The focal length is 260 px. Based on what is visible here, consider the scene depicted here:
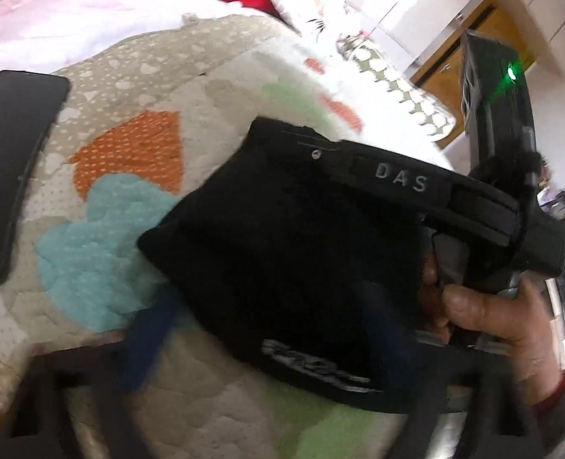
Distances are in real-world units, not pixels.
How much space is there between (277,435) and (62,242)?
0.462ft

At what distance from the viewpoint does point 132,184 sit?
124 mm

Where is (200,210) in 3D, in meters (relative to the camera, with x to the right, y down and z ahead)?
(-0.038, -0.009, 0.117)

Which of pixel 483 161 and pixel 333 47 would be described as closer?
pixel 483 161

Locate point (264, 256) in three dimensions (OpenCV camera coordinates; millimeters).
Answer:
(-8, 12, 118)

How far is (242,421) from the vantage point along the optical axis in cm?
9.9

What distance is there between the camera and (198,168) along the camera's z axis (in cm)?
15.8

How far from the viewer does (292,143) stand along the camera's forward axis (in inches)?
5.62

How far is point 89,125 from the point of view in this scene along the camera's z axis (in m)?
0.124

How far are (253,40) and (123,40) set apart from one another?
0.749ft

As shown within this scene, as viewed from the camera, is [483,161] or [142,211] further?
[142,211]

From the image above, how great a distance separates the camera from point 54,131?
0.107 metres

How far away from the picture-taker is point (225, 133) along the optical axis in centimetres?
19.1

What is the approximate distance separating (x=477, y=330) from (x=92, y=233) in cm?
20.1

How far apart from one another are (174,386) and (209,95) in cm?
22.1

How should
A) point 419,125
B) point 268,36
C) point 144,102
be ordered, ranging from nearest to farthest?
point 144,102
point 268,36
point 419,125

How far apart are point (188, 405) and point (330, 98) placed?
41.2 cm

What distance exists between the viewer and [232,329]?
0.114 m

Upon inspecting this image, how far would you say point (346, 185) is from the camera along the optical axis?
10.1 centimetres

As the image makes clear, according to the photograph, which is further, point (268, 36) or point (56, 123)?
point (268, 36)

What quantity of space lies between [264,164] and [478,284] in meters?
0.133

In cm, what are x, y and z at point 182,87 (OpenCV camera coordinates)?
(-8.6, -12.4, 19.2)

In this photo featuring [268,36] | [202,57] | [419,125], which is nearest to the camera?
[202,57]
